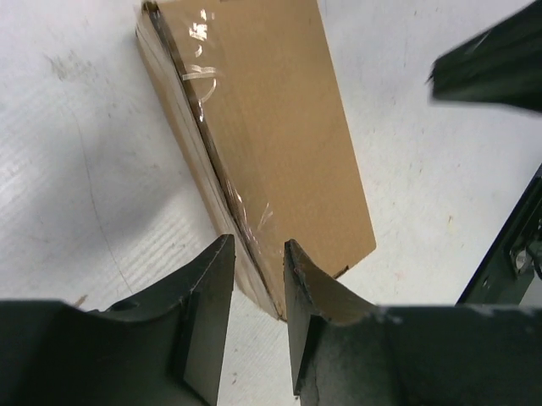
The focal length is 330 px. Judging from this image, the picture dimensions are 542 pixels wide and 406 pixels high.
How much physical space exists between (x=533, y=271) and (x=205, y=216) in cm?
55.9

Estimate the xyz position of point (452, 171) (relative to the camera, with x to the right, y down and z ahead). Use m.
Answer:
(0.206, -0.040, 0.371)

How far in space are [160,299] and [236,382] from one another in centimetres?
21.3

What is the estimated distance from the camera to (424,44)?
12.49 inches

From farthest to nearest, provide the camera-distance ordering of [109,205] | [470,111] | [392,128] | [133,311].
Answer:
[470,111] > [392,128] > [109,205] > [133,311]

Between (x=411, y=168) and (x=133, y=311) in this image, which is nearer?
(x=133, y=311)

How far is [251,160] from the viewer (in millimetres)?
176

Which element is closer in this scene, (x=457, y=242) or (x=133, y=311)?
(x=133, y=311)

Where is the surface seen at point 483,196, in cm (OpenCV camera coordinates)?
(27.0, -1.3, 41.6)

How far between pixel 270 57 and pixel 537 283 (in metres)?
0.615

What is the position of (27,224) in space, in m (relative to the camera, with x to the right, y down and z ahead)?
(-0.127, 0.009, 0.173)

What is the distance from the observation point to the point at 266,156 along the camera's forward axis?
180mm

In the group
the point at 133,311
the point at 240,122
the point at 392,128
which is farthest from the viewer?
the point at 392,128

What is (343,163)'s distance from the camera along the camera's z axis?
0.211 metres

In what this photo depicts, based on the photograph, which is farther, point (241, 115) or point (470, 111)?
point (470, 111)

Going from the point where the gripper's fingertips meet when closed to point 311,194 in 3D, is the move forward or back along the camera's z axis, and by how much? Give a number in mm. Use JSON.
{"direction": "forward", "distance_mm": 50}

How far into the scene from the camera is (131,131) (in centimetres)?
19.3

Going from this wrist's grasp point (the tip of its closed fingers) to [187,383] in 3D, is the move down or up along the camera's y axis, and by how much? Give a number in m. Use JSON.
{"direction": "down", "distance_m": 0.020}

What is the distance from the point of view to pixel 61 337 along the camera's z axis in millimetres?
34

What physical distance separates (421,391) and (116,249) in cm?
19.9

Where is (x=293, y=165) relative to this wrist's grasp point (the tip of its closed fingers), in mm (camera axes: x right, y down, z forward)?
(19, -41, 41)

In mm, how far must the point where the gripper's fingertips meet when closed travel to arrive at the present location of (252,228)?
34

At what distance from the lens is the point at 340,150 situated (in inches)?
8.19

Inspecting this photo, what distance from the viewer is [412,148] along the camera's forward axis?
12.95 inches

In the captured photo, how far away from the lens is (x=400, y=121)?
0.313m

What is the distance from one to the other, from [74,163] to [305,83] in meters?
0.135

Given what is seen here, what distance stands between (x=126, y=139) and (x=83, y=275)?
0.270ft
